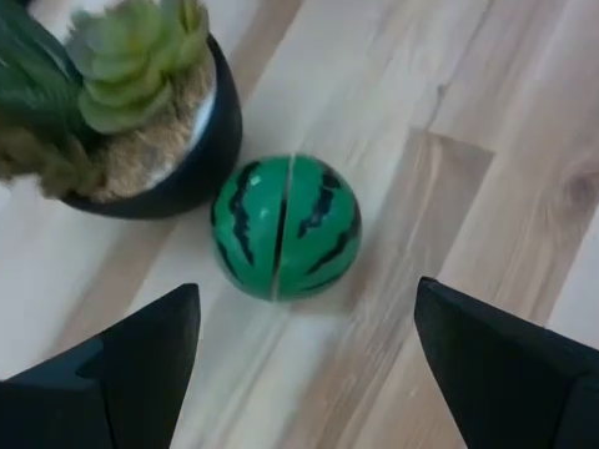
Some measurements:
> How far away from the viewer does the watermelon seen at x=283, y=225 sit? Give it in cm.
Depth: 14.2 cm.
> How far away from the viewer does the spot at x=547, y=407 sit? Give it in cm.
Depth: 6.4 cm.
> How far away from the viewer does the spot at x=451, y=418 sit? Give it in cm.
Depth: 16.5 cm.
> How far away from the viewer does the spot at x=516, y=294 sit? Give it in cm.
Depth: 17.3 cm.
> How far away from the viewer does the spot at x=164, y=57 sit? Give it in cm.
Depth: 15.4 cm.
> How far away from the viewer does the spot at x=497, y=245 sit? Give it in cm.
Depth: 18.0 cm.
